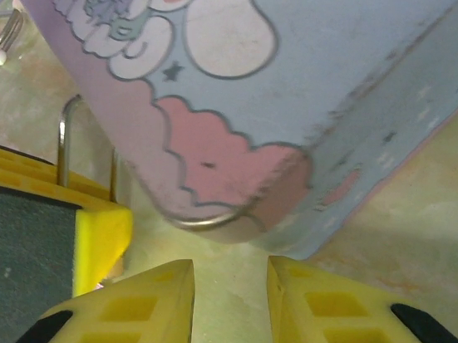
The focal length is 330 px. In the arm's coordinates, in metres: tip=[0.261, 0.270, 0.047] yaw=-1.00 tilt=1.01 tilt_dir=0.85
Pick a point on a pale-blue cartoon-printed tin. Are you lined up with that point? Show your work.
Pale-blue cartoon-printed tin: pixel (330, 47)
Going straight down, the gripper lands at: (267, 285)
Gap right in the image ≈ 0.040 m
Gap up in the image ≈ 0.033 m
Image right, in the arm's axes = (cos(yaw), sin(yaw)) = (cos(-1.00), sin(-1.00)) = (0.540, -0.841)
Image up, in the arm's axes = (-sin(yaw), cos(yaw)) = (0.841, 0.540)
Move = gap right * image right + gap up * image up = 0.040 * (0.540, -0.841) + 0.033 * (0.841, 0.540) = (0.049, -0.016) m
Goal = tip + move = (0.261, 0.270) + (0.049, -0.016) = (0.310, 0.254) m
Distance to move = sqrt(0.049^2 + (-0.016)^2) = 0.052 m
Lined up (within 0.02 m)? 0.052 >= 0.02, so no
